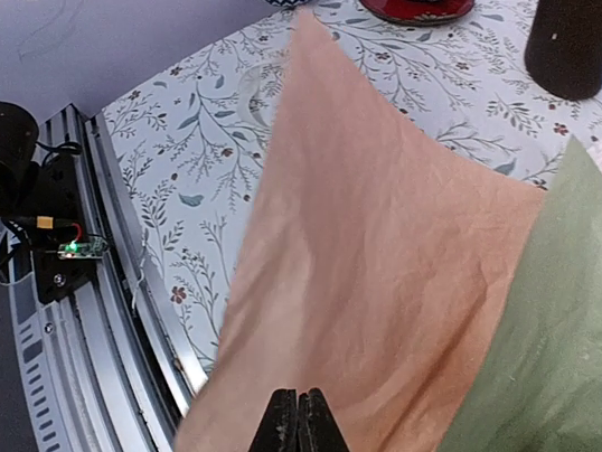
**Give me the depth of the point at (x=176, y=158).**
36.6 cm

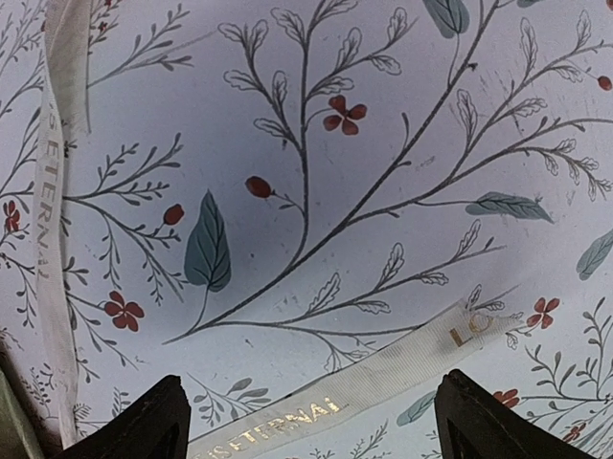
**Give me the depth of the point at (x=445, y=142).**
8.9 cm

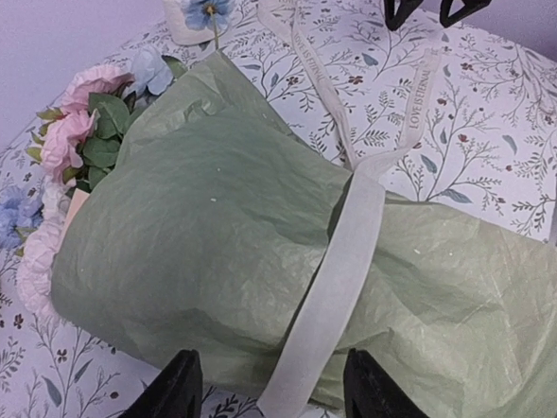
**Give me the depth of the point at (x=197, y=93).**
23.7 cm

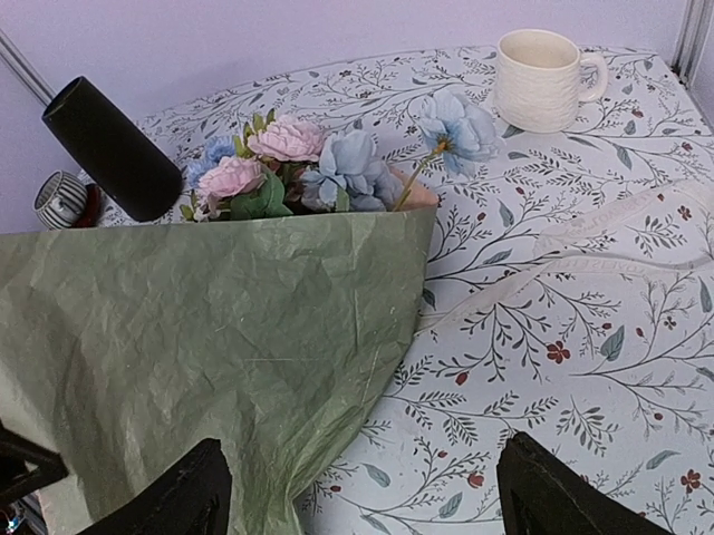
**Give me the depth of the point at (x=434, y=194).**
36.5 cm

